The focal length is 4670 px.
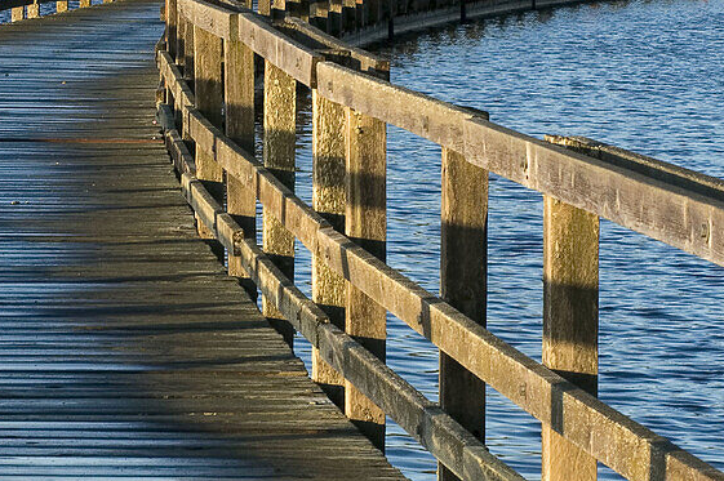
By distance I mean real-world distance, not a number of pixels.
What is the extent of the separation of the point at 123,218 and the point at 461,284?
35.1 ft

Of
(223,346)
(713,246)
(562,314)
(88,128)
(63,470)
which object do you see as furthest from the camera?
(88,128)

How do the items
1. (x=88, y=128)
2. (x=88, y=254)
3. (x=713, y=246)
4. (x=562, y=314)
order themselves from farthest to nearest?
(x=88, y=128), (x=88, y=254), (x=562, y=314), (x=713, y=246)

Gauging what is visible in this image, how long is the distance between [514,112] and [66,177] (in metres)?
22.3

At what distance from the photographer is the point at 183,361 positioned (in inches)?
634

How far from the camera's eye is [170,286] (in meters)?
19.0

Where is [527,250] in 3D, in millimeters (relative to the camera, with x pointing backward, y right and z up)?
(-31210, 1103, -69)

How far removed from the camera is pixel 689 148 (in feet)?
138

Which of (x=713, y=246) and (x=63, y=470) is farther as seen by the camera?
(x=63, y=470)

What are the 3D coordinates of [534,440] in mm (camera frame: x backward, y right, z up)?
(-20967, 775, -897)

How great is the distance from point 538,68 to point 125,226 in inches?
1392

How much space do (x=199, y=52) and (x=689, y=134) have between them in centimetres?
2223

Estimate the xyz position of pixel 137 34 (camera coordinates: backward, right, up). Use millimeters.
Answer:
(-47878, -2302, 2117)

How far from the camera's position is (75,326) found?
56.9 ft

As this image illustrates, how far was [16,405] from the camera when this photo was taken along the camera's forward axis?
1468 centimetres

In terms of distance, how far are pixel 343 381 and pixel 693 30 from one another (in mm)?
57668

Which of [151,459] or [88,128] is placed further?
[88,128]

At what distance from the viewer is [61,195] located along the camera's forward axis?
24.4 m

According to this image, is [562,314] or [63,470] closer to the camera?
[562,314]

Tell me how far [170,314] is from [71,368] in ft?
6.61

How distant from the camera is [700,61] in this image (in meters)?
60.9

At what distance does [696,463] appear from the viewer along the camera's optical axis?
8679 mm

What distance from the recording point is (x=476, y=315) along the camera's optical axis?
40.3ft
